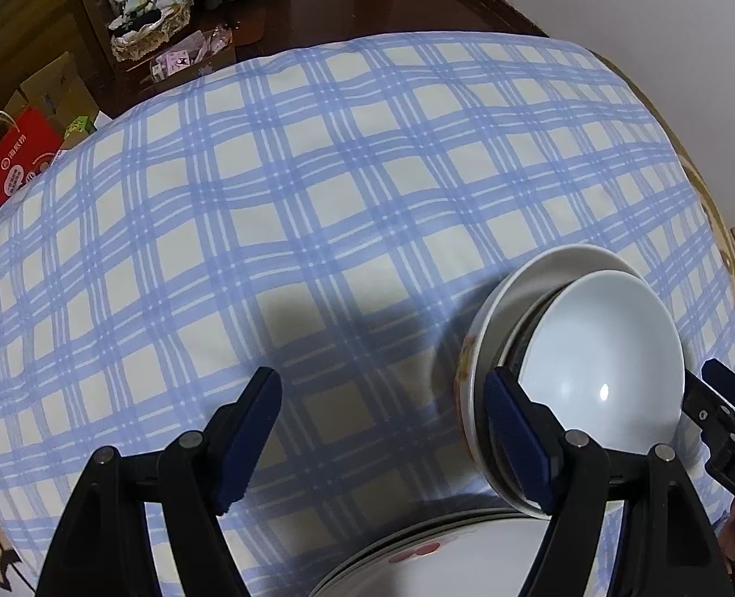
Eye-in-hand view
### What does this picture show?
It shows a black gripper at a stack of nested bowls on a table with a blue and cream checked cloth, with white plates nearby.

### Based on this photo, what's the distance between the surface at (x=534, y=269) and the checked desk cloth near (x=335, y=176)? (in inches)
Estimated: 5 inches.

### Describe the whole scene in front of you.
A table is covered with a blue and cream checked cloth, with a group of nested bowls on the right and a stack of white plates at the bottom edge. Black gripper fingers reach in from below, with one gripper's finger at the rim of the bowls and part of another black gripper at the right edge. Beyond the table, at the upper left, are a red bag, cardboard boxes and other clutter on a dark floor.

